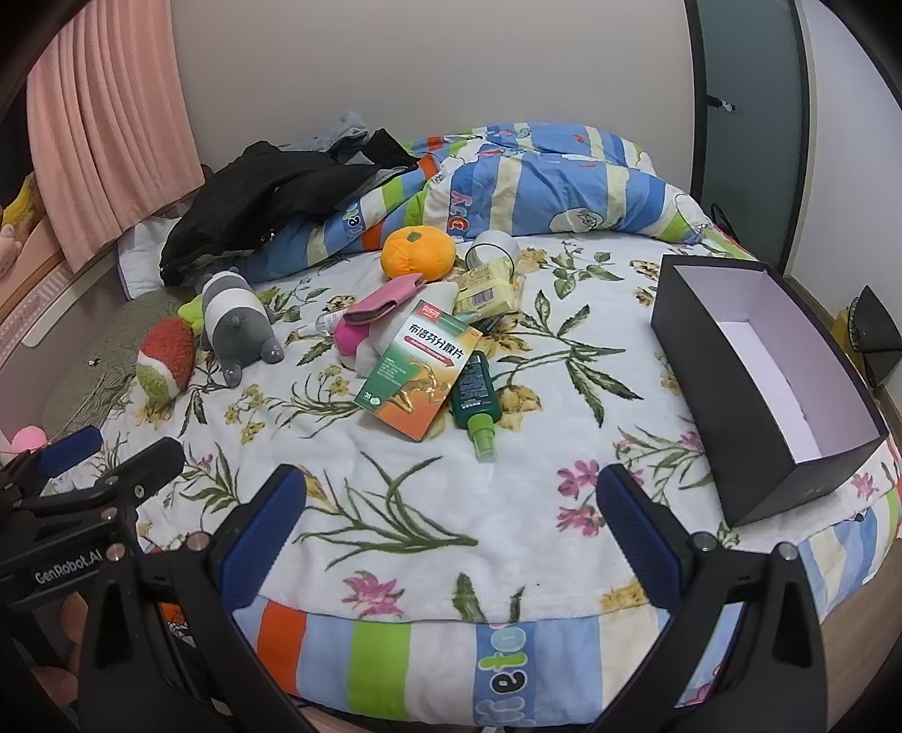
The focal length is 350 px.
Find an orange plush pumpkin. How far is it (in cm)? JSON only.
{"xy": [427, 250], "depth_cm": 59.9}
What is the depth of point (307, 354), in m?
0.523
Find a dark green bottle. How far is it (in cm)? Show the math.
Location: (474, 400)
Endpoints: (453, 415), (498, 401)
Size in pixels = sqrt((498 - 453)^2 + (415 - 401)^2) = 47 px
True size ≈ 5.1 cm
Depth = focal length * true size / size in pixels = 350 * 5.1 / 47 = 38.0 cm
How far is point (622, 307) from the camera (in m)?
0.492
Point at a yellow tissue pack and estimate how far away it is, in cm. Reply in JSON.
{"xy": [486, 294], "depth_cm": 46.9}
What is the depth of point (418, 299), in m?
0.438
